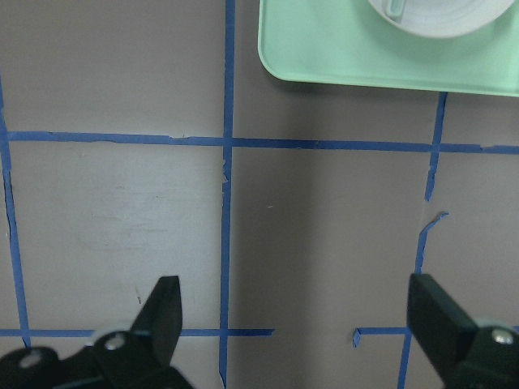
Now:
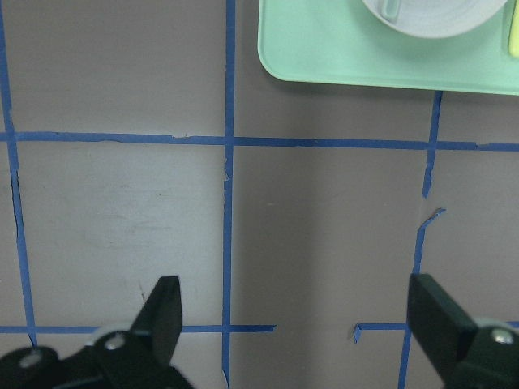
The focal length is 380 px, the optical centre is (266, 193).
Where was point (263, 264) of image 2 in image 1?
[262, 268]
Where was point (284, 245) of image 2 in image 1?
[283, 249]
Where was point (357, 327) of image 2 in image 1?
[356, 331]
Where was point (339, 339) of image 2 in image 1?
[338, 343]
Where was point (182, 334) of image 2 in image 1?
[180, 336]
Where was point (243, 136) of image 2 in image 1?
[242, 137]
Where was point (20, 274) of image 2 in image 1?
[13, 276]
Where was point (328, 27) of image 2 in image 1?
[330, 26]
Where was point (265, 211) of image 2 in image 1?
[264, 214]
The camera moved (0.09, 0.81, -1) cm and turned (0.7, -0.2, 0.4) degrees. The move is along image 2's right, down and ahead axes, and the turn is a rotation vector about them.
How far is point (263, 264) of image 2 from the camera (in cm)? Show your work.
Same point in image 1: (262, 268)
Lens distortion: small
With the camera's turn undone = (262, 268) rotated by (-0.7, 0.2, -0.4) degrees = (264, 273)
Disparity in y = 273 - 264 = 9 px, too small to triangulate
Estimated depth ≈ 46.1 cm
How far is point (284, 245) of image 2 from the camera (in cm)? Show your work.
Same point in image 1: (283, 249)
Lens distortion: small
With the camera's turn undone = (283, 249) rotated by (-0.7, 0.2, -0.4) degrees = (285, 254)
Disparity in y = 254 - 245 = 9 px, too small to triangulate
Estimated depth ≈ 45.8 cm
